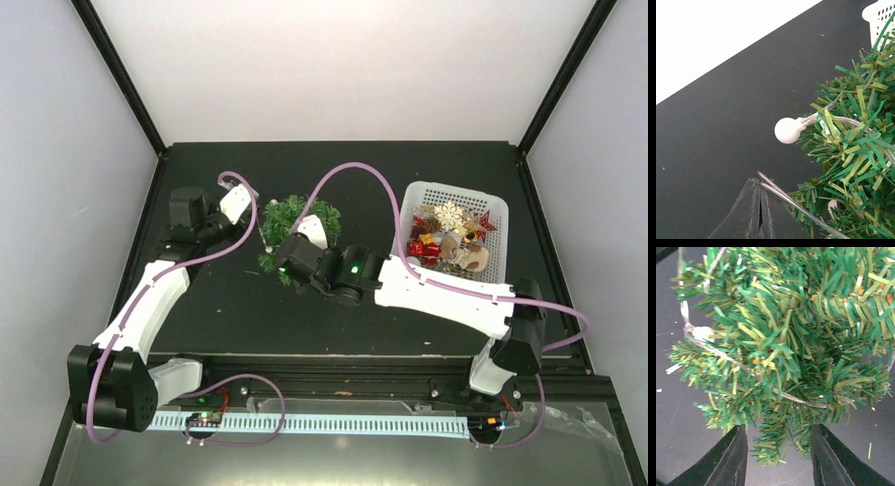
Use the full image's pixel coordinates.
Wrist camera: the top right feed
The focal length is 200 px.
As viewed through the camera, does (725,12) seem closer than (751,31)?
Yes

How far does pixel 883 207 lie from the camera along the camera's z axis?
4.76 inches

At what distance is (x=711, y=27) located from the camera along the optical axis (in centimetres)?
46.6

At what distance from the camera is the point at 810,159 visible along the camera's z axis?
33.4 cm

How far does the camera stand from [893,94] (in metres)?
0.125

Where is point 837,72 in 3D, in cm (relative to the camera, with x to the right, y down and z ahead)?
(14.0, -10.6, 45.6)

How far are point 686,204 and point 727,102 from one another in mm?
226

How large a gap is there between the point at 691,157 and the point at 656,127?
5.34 inches

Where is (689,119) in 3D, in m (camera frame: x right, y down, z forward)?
(-0.193, 0.001, 0.426)

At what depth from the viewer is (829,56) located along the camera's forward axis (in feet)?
1.628

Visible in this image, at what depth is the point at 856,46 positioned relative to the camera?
50.6 cm

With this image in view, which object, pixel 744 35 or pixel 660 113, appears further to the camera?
pixel 744 35

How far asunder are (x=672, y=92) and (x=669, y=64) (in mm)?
77

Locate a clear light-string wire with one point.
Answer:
(810, 215)

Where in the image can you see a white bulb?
[787, 130]

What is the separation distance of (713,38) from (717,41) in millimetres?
14

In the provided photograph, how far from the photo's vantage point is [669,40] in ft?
1.360

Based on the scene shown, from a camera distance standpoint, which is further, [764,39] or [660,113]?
[764,39]

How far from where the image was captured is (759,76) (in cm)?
48.4
